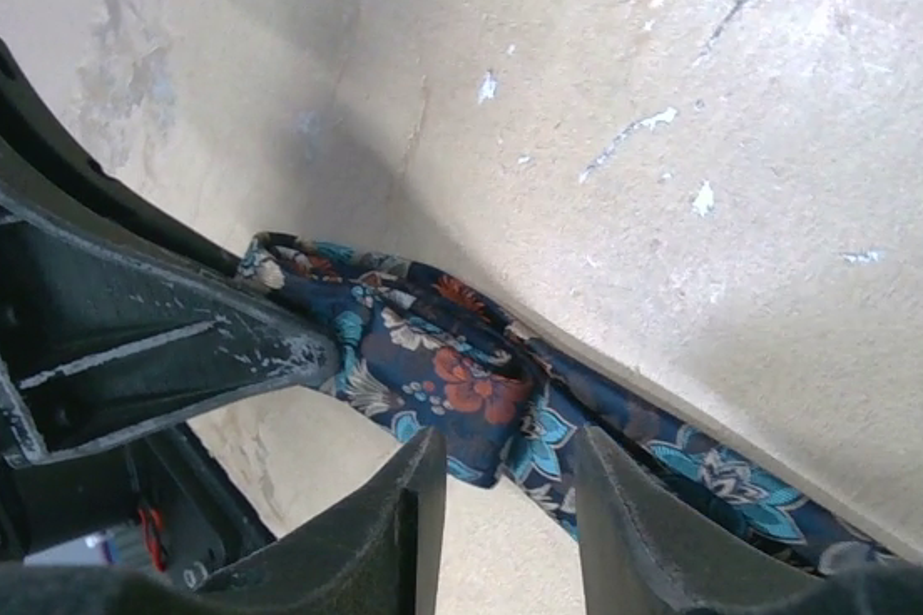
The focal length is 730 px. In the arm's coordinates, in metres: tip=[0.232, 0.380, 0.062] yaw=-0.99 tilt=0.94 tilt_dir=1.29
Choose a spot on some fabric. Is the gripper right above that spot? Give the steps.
Fabric: pixel (447, 370)
Where the gripper would land: (628, 396)
Offset right in the image: about -0.041 m
Offset up in the image: about 0.004 m
Image right, in the arm's axes = (cos(yaw), sin(yaw)) = (cos(-0.99), sin(-0.99)) = (0.549, -0.836)
Image up, in the arm's axes = (-sin(yaw), cos(yaw)) = (0.836, 0.549)
Move = offset right * image right + offset up * image up = -0.041 * (0.549, -0.836) + 0.004 * (0.836, 0.549) = (-0.019, 0.036) m
New position = tip + move = (0.232, 0.380) + (-0.019, 0.036) = (0.213, 0.416) m
Length of the move = sqrt((-0.019)^2 + 0.036^2) = 0.041 m
Lined up (within 0.02 m)? 0.041 >= 0.02, so no
